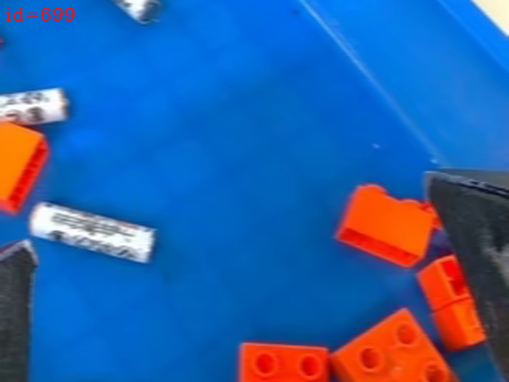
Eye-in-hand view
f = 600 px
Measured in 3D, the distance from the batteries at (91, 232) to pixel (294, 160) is 9.0 centimeters.
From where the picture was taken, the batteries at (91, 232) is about 20.9 centimeters away.
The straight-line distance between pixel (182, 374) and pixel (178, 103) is 11.1 centimeters.
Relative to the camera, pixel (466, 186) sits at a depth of 9.2 centimeters.
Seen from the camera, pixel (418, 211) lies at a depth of 22.9 centimeters.
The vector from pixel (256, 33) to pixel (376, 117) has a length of 6.5 centimeters.
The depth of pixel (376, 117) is 26.0 centimeters.
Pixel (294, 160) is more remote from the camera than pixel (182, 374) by 4.4 centimeters.
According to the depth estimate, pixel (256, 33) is 27.2 centimeters from the camera.
